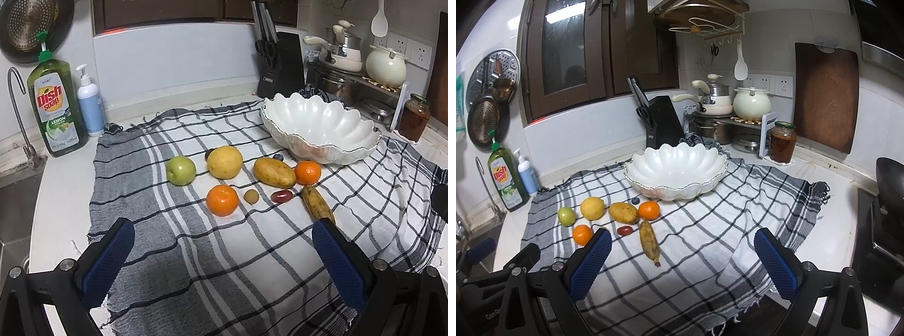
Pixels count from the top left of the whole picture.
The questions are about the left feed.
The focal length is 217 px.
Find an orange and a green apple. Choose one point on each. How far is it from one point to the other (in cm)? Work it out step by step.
Orange: at (222, 200), depth ≈ 29.2 cm
Green apple: at (181, 170), depth ≈ 33.5 cm
Offset across the image ≈ 7.6 cm
Depth offset = 33.5 - 29.2 = 4.3 cm
Distance = sqrt(offset across the image^2 + depth offset^2) = sqrt(7.6^2 + 4.3^2) = 8.7 cm
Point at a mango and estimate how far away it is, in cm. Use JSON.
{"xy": [274, 172], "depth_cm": 34.2}
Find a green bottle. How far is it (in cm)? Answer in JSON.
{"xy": [57, 109], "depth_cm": 36.6}
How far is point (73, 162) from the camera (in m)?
0.405
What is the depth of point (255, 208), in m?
0.319
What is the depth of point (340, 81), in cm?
65.2
